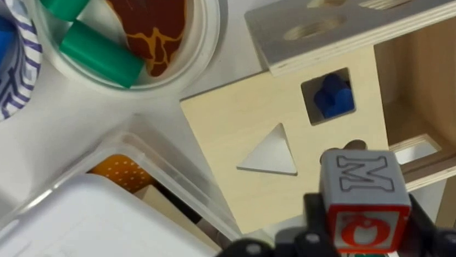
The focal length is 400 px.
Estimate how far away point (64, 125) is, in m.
0.383
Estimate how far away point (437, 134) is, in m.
0.363
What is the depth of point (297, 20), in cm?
30.4
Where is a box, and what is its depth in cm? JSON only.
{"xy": [221, 124], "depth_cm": 27.2}
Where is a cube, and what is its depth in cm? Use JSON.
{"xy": [366, 176], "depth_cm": 16.0}
